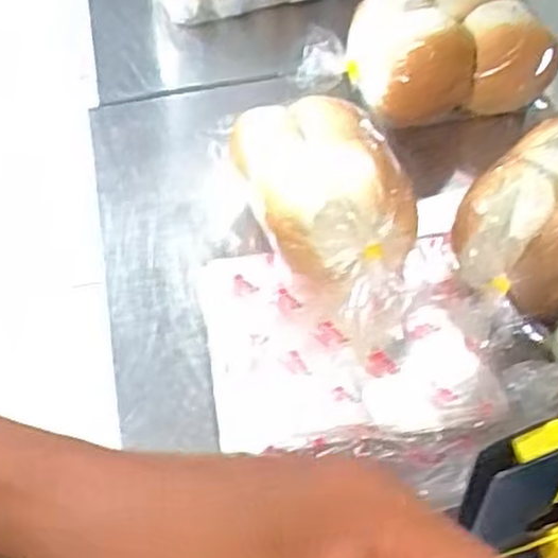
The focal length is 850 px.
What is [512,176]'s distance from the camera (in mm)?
567

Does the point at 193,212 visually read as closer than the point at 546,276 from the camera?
No

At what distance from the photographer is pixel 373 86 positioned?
0.702 metres

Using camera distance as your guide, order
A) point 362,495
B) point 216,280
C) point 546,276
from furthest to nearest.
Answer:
point 216,280 → point 546,276 → point 362,495

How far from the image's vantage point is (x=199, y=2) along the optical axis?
2.801 ft

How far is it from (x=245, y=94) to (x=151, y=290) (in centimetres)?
23.1

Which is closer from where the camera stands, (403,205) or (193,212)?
(403,205)

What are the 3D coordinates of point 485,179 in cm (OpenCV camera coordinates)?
(13.9, -6.7, 58.3)

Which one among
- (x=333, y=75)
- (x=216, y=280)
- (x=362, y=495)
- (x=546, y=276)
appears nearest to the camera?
(x=362, y=495)

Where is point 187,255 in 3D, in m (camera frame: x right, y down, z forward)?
(-0.071, -0.018, 0.659)

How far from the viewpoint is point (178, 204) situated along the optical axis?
0.686 metres

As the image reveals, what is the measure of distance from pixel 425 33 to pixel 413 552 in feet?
1.814

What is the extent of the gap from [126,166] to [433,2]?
0.929ft

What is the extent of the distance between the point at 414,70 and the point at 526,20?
9.2cm

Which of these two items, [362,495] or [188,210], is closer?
[362,495]

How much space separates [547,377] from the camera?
1.689 ft

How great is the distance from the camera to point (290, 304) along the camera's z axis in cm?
60.6

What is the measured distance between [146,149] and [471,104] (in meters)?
0.275

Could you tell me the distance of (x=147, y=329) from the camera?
621 millimetres

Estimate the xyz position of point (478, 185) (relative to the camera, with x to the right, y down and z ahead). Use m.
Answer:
(0.135, -0.063, 0.587)

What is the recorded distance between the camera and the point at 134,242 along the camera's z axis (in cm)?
68.2

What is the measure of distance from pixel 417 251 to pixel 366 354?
110mm

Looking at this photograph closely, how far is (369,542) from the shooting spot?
0.649 feet
